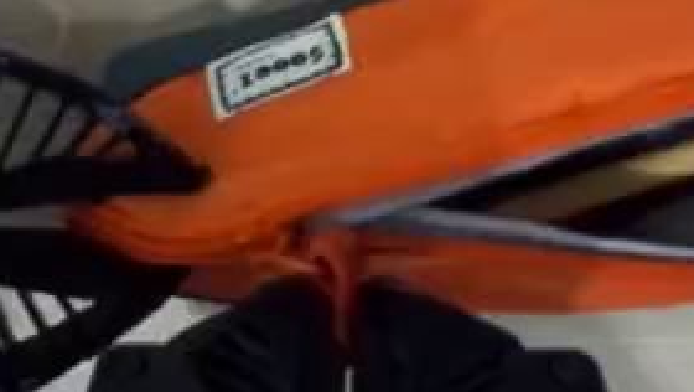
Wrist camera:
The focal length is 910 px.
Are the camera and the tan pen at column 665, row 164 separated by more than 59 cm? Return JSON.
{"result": false}

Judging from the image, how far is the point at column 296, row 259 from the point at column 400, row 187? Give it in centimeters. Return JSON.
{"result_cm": 2.9}

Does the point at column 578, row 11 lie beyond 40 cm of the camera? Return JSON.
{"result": false}

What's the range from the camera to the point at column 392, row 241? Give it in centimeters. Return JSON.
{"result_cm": 21.1}

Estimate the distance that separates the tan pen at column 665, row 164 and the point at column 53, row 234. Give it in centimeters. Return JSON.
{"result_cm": 16.2}

